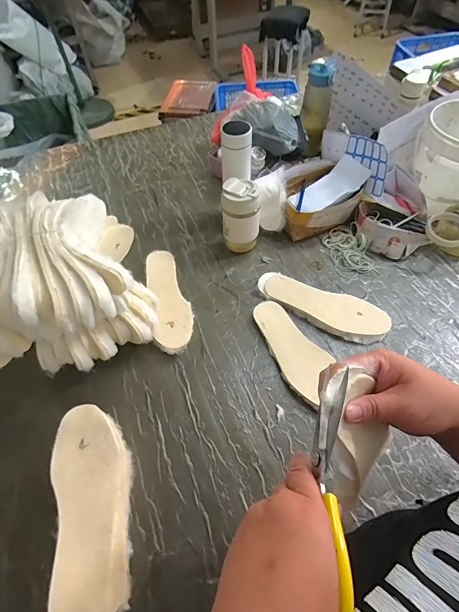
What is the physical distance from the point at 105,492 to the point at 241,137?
25.49 inches

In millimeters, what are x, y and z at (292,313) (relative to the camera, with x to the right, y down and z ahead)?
(128, 15, 681)

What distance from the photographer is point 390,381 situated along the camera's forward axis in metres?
0.281

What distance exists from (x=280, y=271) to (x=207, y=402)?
0.338 metres

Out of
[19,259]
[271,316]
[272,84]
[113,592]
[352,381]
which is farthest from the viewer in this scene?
[272,84]

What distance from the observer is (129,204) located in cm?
88.1

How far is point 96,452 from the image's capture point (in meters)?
0.465

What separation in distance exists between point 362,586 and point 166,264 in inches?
24.86

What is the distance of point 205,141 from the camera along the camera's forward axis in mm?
1048

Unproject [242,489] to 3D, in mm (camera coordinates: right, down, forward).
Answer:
(20, 277, 501)

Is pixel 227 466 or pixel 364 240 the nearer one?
pixel 227 466

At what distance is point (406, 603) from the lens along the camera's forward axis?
0.655ft

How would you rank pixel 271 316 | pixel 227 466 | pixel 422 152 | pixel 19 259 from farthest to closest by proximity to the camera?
pixel 422 152 → pixel 271 316 → pixel 227 466 → pixel 19 259

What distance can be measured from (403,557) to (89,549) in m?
0.360

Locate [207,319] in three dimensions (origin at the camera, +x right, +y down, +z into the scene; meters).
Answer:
(-0.045, 0.028, 0.685)

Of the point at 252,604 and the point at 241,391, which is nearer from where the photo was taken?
the point at 252,604

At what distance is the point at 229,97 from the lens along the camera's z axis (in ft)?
5.387

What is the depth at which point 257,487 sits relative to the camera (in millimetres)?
503

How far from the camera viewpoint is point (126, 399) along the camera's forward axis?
587mm

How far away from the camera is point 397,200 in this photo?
82.2 centimetres

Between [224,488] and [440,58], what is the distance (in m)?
1.598

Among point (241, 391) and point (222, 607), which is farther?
point (241, 391)

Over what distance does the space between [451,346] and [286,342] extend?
31.0cm
